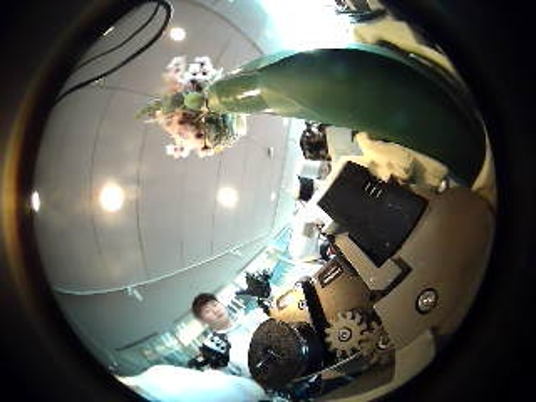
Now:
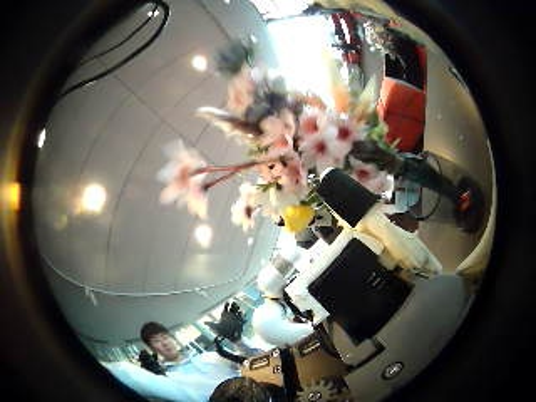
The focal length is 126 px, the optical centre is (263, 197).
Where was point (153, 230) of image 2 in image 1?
[179, 206]
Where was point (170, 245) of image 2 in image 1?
[198, 215]
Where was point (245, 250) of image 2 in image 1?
[269, 205]
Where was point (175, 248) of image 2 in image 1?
[204, 217]
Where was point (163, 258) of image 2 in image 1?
[195, 230]
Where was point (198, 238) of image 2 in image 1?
[224, 203]
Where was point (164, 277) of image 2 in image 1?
[200, 246]
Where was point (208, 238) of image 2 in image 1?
[233, 201]
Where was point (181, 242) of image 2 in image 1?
[209, 209]
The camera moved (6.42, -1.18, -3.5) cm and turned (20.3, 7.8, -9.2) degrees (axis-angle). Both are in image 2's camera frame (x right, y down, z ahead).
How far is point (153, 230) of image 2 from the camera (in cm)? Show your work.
Match in image 1: (179, 206)
Lens distortion: too large to triangulate
Estimated depth ≈ 122.3 cm
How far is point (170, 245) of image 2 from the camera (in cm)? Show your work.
Match in image 1: (198, 215)
Lens distortion: too large to triangulate
Estimated depth ≈ 143.5 cm
